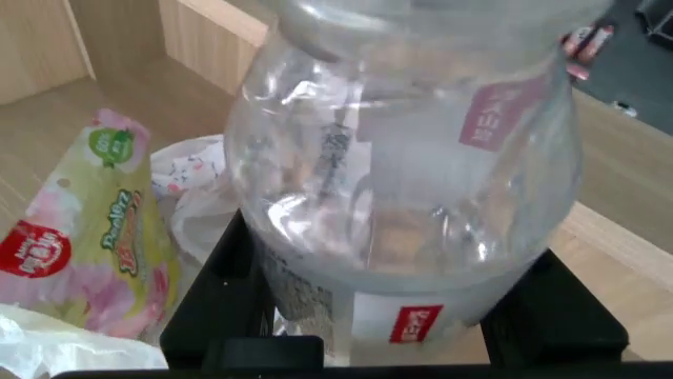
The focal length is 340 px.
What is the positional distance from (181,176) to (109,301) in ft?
0.616

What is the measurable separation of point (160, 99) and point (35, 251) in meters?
0.356

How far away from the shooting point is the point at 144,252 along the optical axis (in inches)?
12.41

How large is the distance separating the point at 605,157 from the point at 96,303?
0.398 metres

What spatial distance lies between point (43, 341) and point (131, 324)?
0.091 metres

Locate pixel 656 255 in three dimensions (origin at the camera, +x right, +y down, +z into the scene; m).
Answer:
(0.205, 0.043, 0.215)

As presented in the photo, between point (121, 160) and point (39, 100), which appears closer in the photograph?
point (121, 160)

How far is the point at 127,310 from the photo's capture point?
28.7 centimetres

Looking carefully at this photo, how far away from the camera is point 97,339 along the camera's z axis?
23.3cm

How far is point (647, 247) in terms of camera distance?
8.47 inches

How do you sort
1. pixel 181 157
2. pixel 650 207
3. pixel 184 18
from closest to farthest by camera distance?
pixel 650 207 → pixel 181 157 → pixel 184 18

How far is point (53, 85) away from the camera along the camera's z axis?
19.27 inches

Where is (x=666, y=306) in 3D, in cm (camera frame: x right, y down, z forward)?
(37.6, 13.4, 38.2)

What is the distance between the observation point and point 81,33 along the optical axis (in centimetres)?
52.4

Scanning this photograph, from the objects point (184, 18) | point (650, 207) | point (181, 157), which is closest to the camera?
point (650, 207)

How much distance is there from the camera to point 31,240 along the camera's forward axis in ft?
0.706

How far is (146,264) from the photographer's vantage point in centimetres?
31.3

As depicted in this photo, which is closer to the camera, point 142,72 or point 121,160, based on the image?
point 121,160

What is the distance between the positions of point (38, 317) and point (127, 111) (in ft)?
1.190

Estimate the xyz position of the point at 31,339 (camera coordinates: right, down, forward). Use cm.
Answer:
(-19.2, 9.6, 21.6)

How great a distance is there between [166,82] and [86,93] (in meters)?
0.109

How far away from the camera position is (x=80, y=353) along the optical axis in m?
0.227
